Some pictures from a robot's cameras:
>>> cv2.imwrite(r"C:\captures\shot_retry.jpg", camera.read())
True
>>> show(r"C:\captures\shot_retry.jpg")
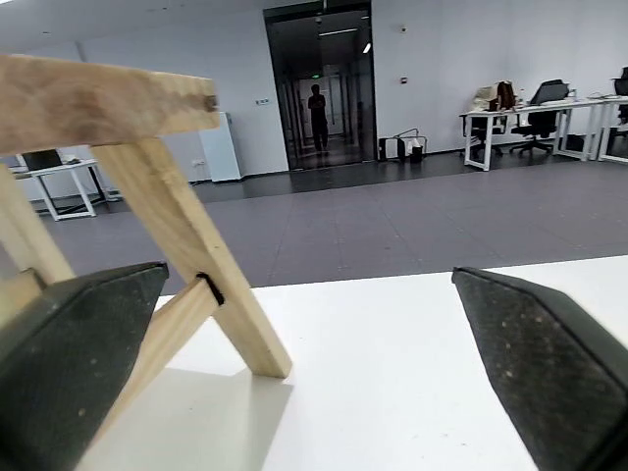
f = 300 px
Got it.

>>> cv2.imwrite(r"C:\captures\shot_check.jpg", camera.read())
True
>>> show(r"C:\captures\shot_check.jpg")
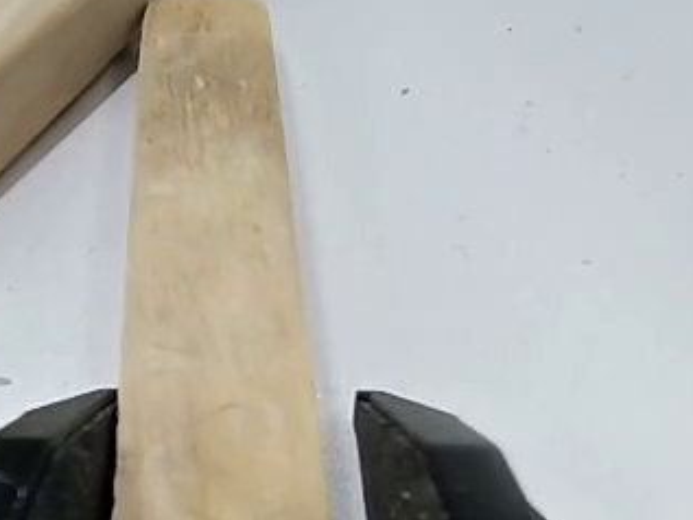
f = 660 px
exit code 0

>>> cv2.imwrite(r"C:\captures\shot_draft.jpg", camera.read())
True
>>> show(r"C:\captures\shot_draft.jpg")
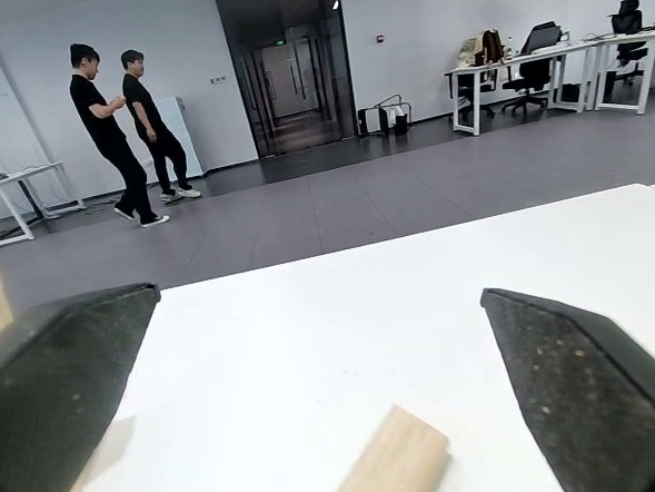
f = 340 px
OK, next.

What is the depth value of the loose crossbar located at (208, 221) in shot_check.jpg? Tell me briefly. It's roughly 10.9 cm from the lens.
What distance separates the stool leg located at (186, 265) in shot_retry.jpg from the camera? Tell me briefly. 20.8 cm from the camera.
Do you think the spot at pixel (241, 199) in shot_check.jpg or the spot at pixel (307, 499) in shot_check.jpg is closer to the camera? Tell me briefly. Pretty sure it's the spot at pixel (307, 499) in shot_check.jpg.
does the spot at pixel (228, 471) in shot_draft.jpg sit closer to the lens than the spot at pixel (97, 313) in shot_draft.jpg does no
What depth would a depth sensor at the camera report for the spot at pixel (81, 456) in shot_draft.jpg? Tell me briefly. It's about 6.2 cm away.
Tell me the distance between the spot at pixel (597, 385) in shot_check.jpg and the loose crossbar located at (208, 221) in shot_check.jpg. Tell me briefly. Close to 7.1 cm.
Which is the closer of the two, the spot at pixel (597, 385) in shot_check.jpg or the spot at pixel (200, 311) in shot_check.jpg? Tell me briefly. The nearer one is the spot at pixel (200, 311) in shot_check.jpg.
